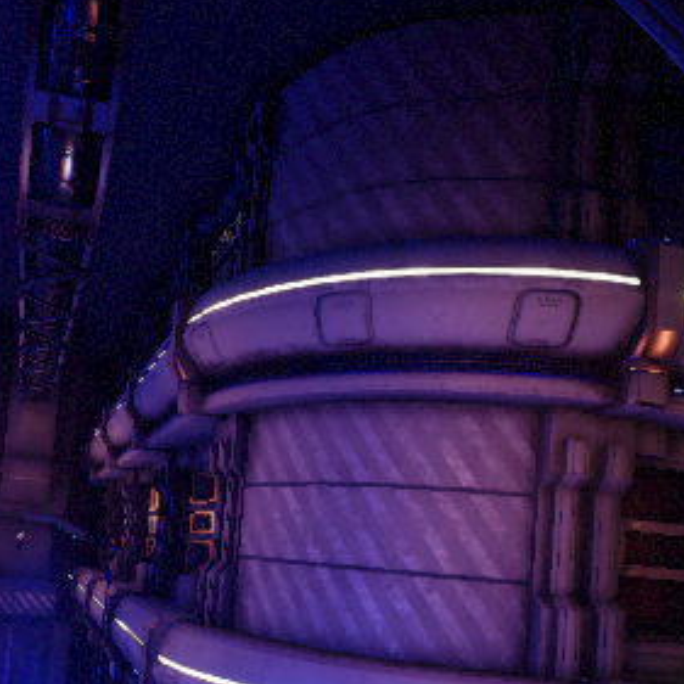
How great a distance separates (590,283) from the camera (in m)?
8.90

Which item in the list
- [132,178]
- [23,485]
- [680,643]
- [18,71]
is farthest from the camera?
[23,485]

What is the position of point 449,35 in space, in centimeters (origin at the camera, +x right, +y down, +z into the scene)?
(114, -356, 1072)

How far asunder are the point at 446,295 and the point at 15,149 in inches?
370

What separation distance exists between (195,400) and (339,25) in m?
5.21

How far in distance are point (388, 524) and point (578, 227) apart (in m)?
3.95

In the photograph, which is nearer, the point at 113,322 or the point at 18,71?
the point at 18,71

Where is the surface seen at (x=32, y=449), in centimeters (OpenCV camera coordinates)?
(-1035, 351, 2459)

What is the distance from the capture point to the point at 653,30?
210cm

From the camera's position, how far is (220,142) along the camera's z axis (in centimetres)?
1407

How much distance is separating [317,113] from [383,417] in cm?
436

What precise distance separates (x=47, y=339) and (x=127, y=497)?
544cm

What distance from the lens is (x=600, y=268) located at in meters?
8.99

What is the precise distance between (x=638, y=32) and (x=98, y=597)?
14.5m

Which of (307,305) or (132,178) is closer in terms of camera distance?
(307,305)

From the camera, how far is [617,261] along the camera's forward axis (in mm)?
9097

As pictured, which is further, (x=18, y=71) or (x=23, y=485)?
(x=23, y=485)

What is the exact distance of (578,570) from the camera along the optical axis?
9154 millimetres

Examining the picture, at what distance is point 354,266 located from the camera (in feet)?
30.1

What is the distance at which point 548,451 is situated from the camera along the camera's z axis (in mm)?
9181

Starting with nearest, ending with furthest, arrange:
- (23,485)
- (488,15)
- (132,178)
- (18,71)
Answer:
(488,15) → (18,71) → (132,178) → (23,485)

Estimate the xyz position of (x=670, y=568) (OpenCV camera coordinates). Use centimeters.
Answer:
(391, 283, 1007)

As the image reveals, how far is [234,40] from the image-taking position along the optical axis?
11.5m
